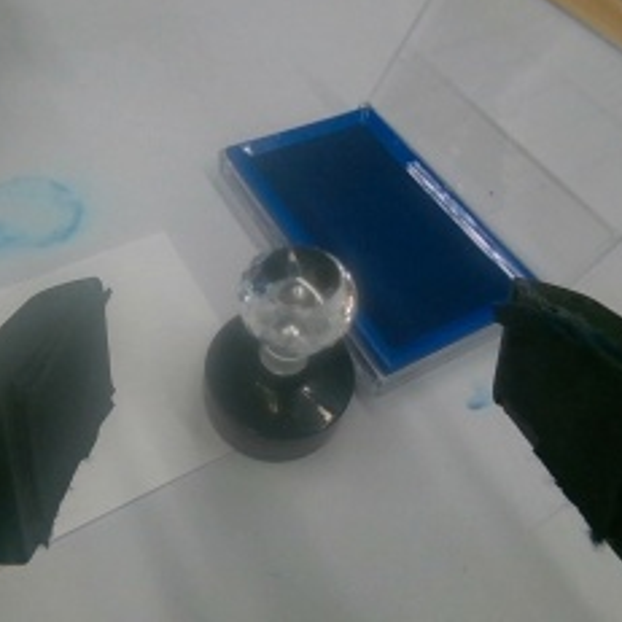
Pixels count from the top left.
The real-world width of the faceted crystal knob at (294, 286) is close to 3.2 centimeters.
